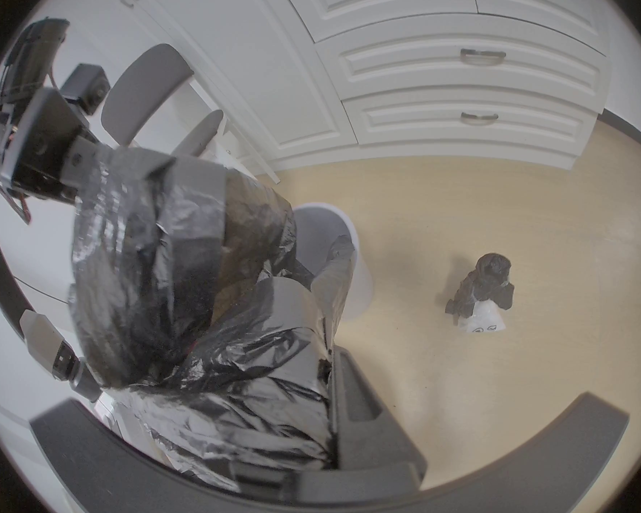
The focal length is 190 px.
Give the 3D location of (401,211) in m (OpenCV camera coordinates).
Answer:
(0.246, -0.136, 0.531)

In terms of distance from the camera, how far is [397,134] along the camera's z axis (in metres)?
0.518

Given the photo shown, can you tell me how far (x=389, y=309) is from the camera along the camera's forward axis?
44.5 centimetres

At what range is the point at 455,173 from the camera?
1.609 ft

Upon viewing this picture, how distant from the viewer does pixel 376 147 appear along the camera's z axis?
1.989 feet

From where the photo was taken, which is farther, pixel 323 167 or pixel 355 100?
pixel 323 167

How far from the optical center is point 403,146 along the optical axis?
1.842ft

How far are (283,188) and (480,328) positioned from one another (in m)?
0.872

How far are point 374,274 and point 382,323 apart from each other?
131 mm

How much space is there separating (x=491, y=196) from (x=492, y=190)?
0.082ft

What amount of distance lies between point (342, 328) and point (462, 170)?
2.031 ft

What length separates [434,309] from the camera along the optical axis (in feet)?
1.295

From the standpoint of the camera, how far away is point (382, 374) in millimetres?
389

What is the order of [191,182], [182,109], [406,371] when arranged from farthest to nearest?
[182,109], [406,371], [191,182]

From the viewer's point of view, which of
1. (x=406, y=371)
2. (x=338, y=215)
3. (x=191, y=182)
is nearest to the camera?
(x=191, y=182)

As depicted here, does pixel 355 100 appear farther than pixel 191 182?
Yes

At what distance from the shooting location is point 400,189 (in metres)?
0.561

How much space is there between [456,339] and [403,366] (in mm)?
137

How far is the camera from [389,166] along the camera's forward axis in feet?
2.028

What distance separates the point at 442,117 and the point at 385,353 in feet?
2.174

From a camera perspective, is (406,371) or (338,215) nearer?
(338,215)

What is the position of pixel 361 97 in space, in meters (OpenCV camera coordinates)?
(0.119, -0.462, 0.435)

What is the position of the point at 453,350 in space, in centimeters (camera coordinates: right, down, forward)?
(29.6, 21.3, 33.9)
